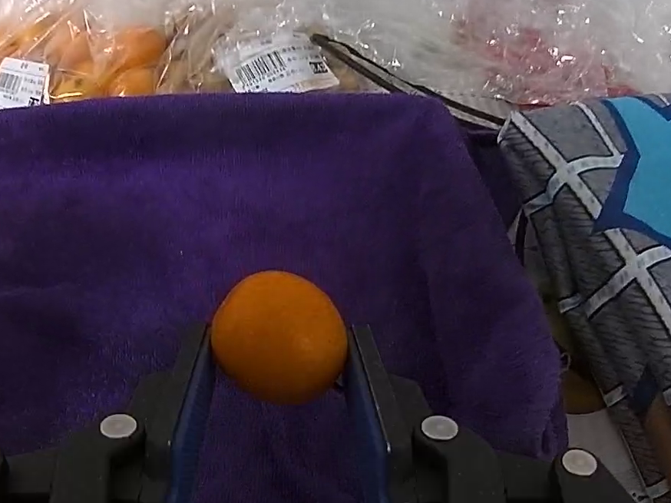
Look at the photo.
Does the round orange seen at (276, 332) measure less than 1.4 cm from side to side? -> nope
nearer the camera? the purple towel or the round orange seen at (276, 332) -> the round orange
